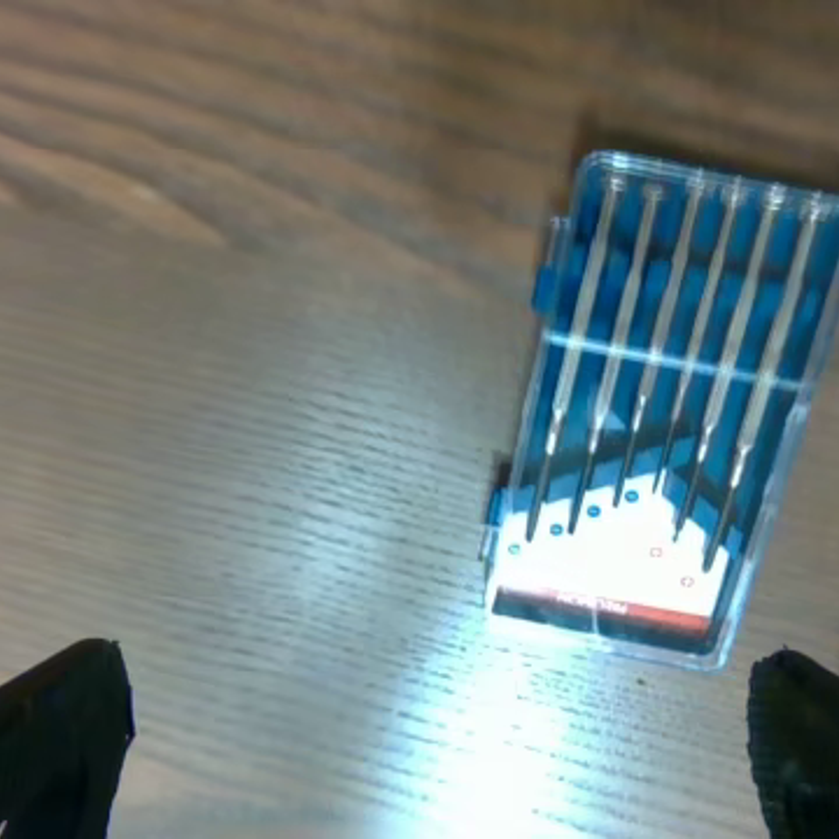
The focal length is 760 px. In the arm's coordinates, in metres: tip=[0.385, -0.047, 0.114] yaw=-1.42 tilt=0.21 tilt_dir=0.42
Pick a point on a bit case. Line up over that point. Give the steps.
Bit case: at (672, 409)
Going straight down, the gripper lands at: (466, 429)
Gap right in the picture ≈ 0.055 m
Gap up in the picture ≈ 0.010 m
Picture right, in the arm's axes = (cos(yaw), sin(yaw)) = (cos(-1.42), sin(-1.42)) = (0.150, -0.989)
Picture up, in the arm's axes = (-sin(yaw), cos(yaw)) = (0.989, 0.150)
Move = gap right * picture right + gap up * picture up = 0.055 * (0.150, -0.989) + 0.010 * (0.989, 0.150) = (0.018, -0.053) m
New position = tip + move = (0.385, -0.047) + (0.018, -0.053) = (0.403, -0.100) m
Length of the move = sqrt(0.018^2 + (-0.053)^2) = 0.056 m
Lined up already (within 0.02 m)? 0.056 >= 0.02, so no
